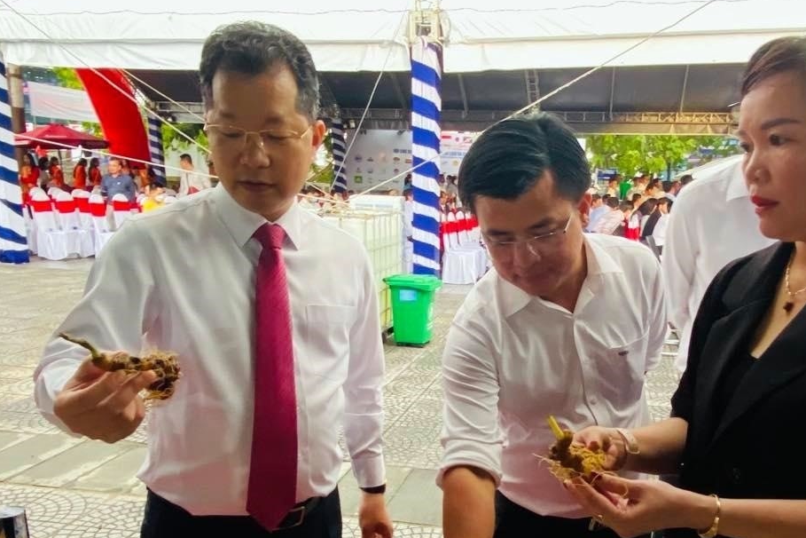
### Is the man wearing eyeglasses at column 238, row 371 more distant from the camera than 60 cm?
yes

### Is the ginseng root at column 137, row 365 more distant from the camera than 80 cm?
yes

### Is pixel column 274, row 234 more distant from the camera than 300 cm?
no

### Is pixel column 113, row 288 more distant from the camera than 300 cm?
no

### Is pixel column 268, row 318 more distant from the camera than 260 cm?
no

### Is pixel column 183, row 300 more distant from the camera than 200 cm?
no

